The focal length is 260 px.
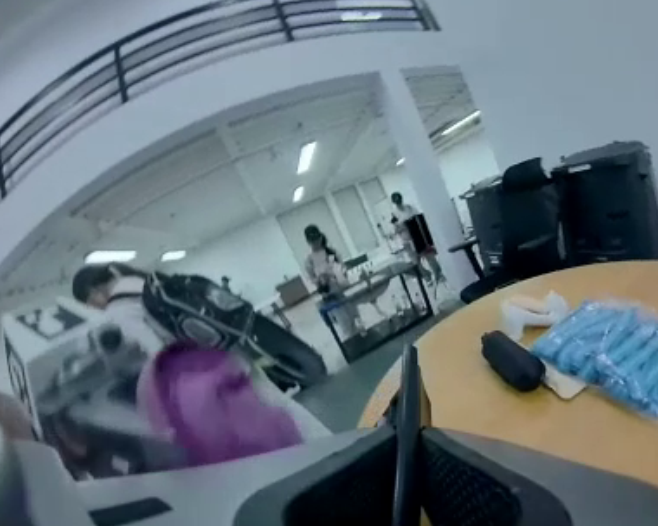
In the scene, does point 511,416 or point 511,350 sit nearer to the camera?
point 511,416

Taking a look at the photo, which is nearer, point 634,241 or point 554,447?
point 554,447

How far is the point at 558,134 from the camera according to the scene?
151.1cm

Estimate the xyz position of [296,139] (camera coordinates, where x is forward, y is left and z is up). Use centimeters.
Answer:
(338.3, 46.3, 158.5)

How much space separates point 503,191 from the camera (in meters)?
1.504

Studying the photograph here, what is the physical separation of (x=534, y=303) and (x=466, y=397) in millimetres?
267

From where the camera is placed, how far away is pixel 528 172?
124.4cm

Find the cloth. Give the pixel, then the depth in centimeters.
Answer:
(206,404), 10.6 centimeters

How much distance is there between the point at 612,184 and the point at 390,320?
2.041 m

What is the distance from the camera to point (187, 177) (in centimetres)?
309.2

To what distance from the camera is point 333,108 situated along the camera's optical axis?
3.065 metres

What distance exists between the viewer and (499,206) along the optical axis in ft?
5.203

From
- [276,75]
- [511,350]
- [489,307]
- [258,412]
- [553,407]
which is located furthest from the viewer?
[276,75]

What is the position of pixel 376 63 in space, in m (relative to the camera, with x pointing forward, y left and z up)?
(2.136, -0.315, 1.850)

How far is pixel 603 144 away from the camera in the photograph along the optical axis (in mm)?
1168

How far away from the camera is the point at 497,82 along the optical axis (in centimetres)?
187.7

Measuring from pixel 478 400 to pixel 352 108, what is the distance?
3605 millimetres

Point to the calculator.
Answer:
(406, 449)

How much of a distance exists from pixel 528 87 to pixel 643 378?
8.275 ft
